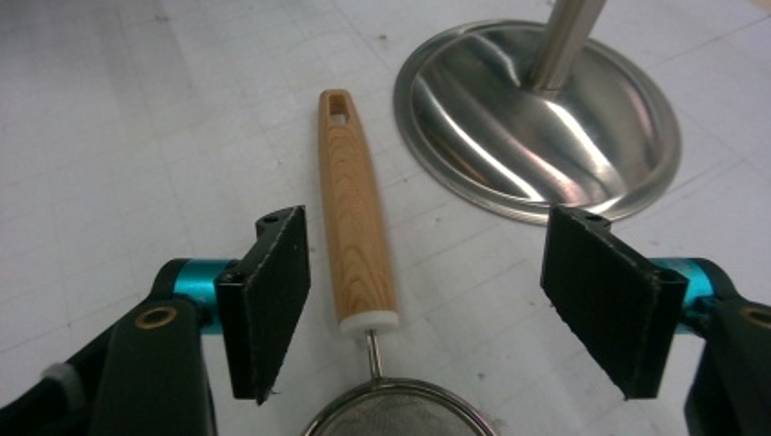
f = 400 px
A gripper closing on the handle at (357,247) needs an opening of about 2.1 centimeters.
The Euclidean distance from the small strainer at (395,406) to the handle at (357,247) measures 5.4 centimeters.
